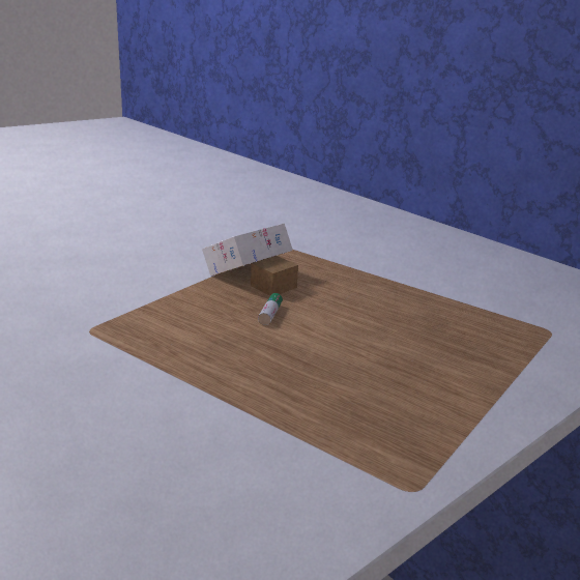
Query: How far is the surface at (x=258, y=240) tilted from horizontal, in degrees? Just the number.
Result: 60
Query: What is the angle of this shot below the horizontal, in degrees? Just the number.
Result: 25
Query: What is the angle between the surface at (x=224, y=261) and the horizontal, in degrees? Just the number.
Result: 90
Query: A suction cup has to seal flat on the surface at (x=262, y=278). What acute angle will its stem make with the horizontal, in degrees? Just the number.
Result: 0
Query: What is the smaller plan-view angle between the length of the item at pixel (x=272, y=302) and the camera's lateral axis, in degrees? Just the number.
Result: 77
